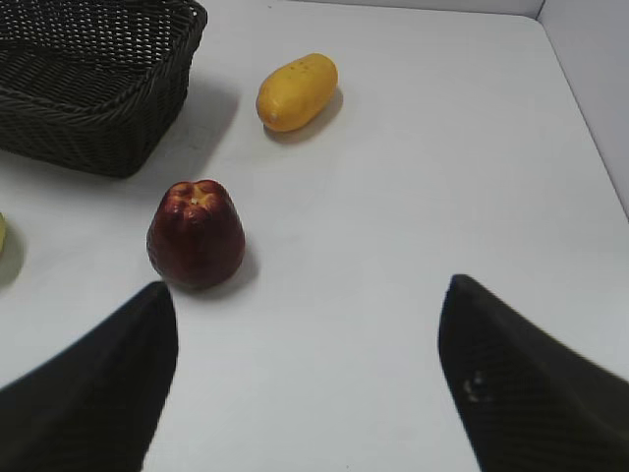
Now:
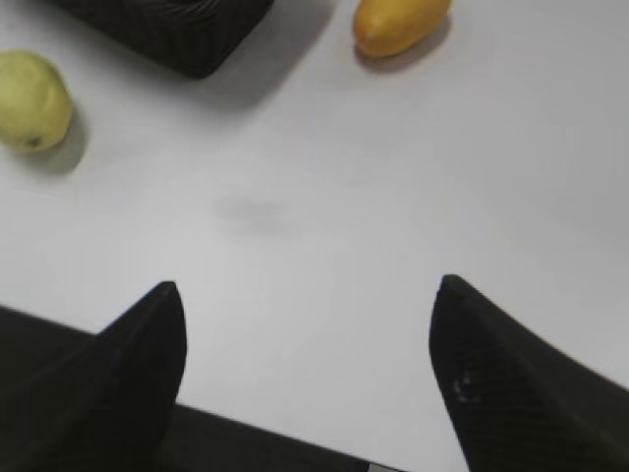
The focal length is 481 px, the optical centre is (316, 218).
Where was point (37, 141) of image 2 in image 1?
out of view
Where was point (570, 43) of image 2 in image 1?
[445, 94]
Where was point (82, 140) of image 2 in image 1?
[18, 254]
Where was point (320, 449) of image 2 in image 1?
out of view
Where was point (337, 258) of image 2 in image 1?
[282, 311]
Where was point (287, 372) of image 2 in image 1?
[252, 430]
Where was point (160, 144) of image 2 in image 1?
[97, 243]
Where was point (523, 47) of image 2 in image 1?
[407, 104]
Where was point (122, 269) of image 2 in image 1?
hidden
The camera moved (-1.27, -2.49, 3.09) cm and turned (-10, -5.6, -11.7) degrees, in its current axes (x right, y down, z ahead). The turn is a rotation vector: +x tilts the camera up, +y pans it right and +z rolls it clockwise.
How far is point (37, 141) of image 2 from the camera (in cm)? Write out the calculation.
Same point in image 1: out of view, so can't triangulate
Estimated depth ≈ 33.6 cm
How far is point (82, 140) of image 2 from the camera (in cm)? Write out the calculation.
Same point in image 1: (18, 254)
Lens distortion: small
Without the rotation = (18, 254) rotated by (10, 5.6, 11.7) degrees = (83, 116)
Shift in y = 116 - 140 = -24 px
Pixels from centre = 116 - 218 = -102 px
Depth = (focal length * move down - pixels from centre * move ahead) / shift = (481 * (-2.49) - (-102) * 3.09) / (-24) = (-1197.69 - (-315.18)) / (-24) = -882.51 / (-24) = 36.8 cm
